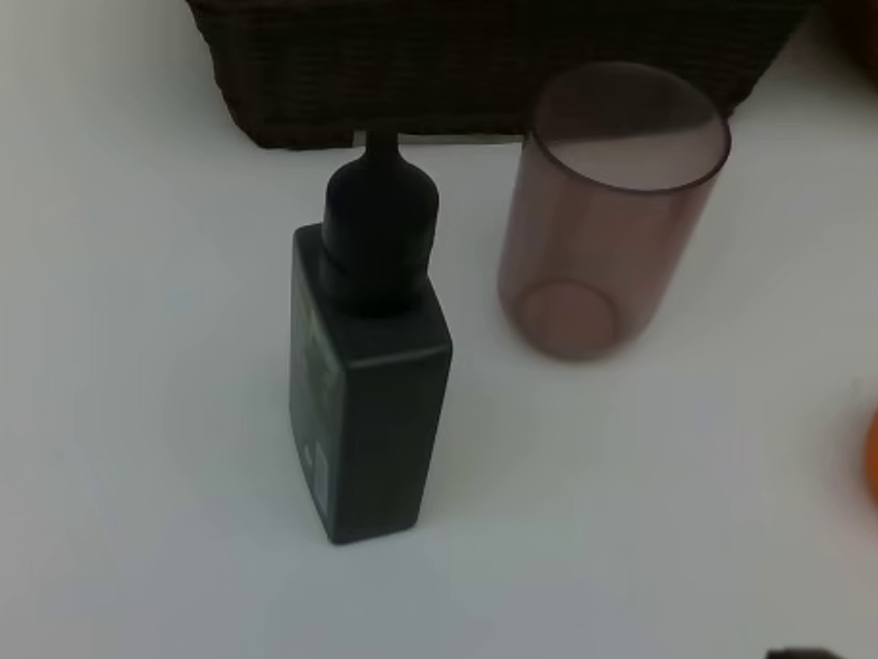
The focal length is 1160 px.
[request] How long is the mauve cup @ (624,157) at its longest point? Use centimetres.
[reply] about 11.1 cm
[request] Jaw opening for the mauve cup @ (624,157)? Use centimetres.
[reply] about 6.5 cm
[request] Straight-line distance, the mauve cup @ (624,157) to the brown basket @ (337,37)? Use centimetres.
[reply] about 12.8 cm
